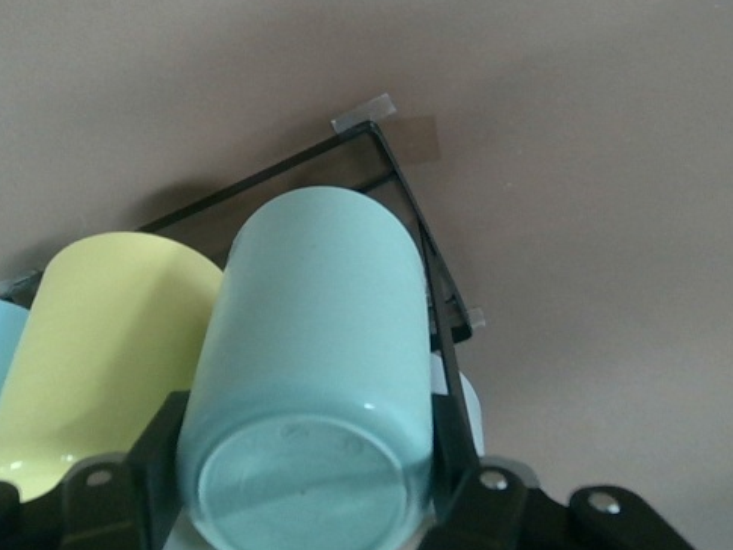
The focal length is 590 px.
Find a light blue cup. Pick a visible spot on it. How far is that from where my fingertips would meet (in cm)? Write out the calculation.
Where the fingertips would meet: pixel (317, 422), depth ≈ 16.4 cm
Light blue cup: pixel (307, 441), depth ≈ 11.8 cm
Forward = object depth - fingertip depth = 11.8 - 16.4 = -4.6 cm
Right of the fingertips ≈ 0.1 cm
Down from the fingertips ≈ -1.3 cm
Total distance = √(forward² + right² + down²) = √((-4.6)² + 0.1² + (-1.3)²) = 4.8 cm
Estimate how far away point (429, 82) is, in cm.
27.4
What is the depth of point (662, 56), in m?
0.269
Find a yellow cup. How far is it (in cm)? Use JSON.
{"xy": [112, 339], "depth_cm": 17.7}
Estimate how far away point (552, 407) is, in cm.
35.5
